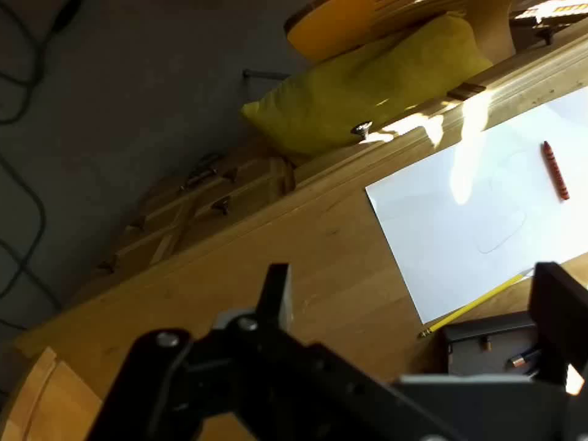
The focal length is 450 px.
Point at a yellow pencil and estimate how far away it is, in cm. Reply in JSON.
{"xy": [473, 304], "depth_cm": 60.7}
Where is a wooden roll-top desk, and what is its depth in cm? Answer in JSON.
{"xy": [326, 245], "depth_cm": 55.2}
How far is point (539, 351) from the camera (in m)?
0.644
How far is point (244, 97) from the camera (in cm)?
120.9
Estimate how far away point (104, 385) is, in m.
0.590
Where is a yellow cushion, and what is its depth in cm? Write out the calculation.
Position in the image: (362, 86)
Opposite edges: (265, 135), (475, 39)
Span in pixels = √((475 − 265)² + (135 − 39)²) = 231 px
Real span ≈ 37.8 cm
Distance from the camera = focal length × real span ÷ span in pixels = 450 × 37.8 ÷ 231 = 73.6 cm
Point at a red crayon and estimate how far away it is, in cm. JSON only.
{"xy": [555, 171], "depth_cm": 55.2}
